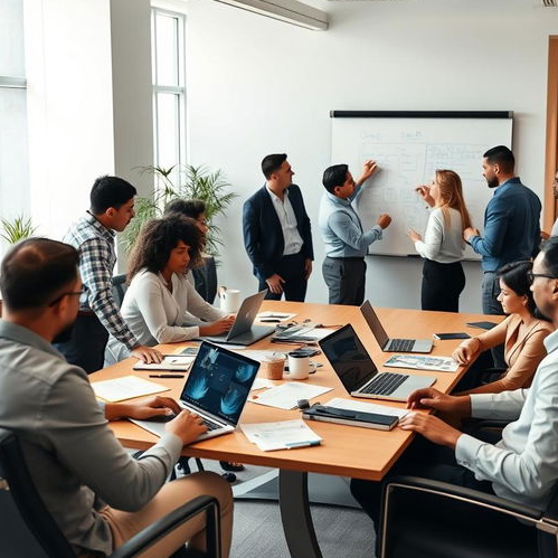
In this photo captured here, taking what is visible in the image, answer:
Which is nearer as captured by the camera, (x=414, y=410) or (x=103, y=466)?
(x=103, y=466)

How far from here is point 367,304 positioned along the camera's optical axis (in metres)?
4.12

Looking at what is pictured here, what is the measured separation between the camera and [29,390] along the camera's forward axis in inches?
83.2

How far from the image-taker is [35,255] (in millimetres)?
2247

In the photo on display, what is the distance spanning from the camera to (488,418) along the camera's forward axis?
332 centimetres

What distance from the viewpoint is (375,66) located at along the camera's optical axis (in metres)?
7.49

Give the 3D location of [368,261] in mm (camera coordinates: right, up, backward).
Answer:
(753, 151, -7759)

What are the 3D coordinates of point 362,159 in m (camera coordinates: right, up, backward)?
(0.69, 0.98, -7.55)

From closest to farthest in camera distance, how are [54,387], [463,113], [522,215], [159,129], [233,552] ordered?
[54,387]
[233,552]
[522,215]
[463,113]
[159,129]

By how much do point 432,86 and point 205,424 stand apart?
5025 mm

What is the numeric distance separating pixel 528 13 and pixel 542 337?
4.22 metres

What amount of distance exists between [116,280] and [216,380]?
1736 mm

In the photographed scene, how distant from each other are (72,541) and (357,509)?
86.9 inches

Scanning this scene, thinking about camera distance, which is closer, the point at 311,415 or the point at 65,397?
the point at 65,397

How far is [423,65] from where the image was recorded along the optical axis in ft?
24.1

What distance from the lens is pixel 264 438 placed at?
286cm

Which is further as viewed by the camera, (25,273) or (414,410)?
(414,410)

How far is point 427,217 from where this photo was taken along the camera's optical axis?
293 inches

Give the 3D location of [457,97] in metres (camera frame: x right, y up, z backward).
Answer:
(1.42, 1.44, -7.28)

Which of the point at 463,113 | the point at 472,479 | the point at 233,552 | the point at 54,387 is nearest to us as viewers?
the point at 54,387

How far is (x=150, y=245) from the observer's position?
428 centimetres

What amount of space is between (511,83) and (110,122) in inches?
122

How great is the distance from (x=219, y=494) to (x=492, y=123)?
506 cm
